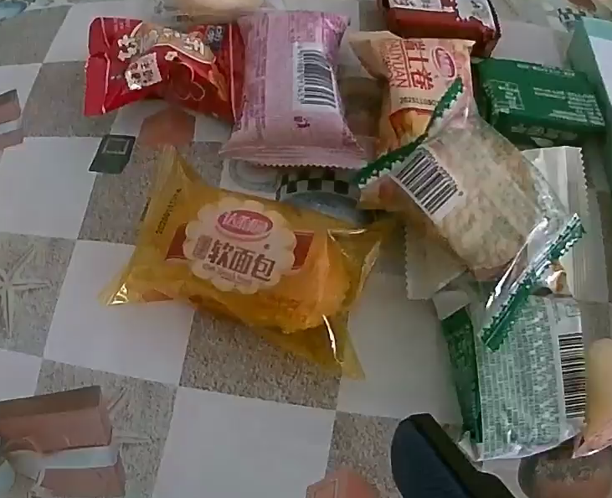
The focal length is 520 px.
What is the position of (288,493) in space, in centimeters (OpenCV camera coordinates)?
(-0.3, 9.6, 18.9)

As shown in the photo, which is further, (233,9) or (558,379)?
(233,9)

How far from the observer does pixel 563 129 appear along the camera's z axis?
0.791 feet

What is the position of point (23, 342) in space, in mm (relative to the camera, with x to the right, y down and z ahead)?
(-131, 44, 212)

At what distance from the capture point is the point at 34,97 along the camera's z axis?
27.6 centimetres

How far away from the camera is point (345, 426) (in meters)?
0.20

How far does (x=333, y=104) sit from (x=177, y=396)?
0.475 ft

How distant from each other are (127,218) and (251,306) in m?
0.09

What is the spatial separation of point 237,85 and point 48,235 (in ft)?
0.41

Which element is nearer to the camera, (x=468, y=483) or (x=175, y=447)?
(x=468, y=483)

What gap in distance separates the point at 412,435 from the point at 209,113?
21.1 cm

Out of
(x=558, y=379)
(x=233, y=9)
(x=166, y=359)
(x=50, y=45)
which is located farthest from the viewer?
(x=50, y=45)

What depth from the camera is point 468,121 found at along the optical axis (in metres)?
0.19

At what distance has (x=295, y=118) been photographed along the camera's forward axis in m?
0.23

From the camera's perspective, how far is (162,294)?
8.66 inches

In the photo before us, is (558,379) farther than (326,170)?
No

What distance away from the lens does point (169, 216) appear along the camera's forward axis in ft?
0.64

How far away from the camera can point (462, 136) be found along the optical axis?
0.603 ft

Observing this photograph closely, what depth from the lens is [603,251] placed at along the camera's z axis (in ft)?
0.77

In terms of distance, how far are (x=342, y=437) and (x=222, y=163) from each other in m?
0.14

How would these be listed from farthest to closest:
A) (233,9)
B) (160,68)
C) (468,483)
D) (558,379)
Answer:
(233,9) → (160,68) → (558,379) → (468,483)

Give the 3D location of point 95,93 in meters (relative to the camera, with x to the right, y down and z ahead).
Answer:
(-0.103, -0.080, 0.237)

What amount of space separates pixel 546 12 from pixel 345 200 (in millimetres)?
218
